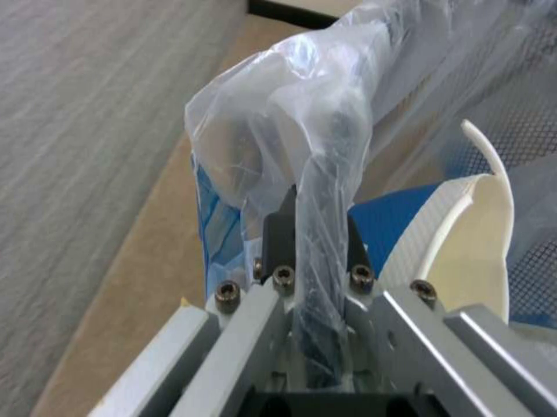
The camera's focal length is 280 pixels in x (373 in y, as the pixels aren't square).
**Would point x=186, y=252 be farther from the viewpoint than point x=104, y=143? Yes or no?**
no

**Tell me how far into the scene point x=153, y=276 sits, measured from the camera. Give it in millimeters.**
around 506 mm

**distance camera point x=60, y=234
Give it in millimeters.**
around 524 mm

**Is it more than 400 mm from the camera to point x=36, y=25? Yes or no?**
yes

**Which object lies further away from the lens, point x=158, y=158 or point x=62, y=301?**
point x=158, y=158

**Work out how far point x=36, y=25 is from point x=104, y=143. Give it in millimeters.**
around 405 mm

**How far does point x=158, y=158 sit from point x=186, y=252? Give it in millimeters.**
around 215 mm

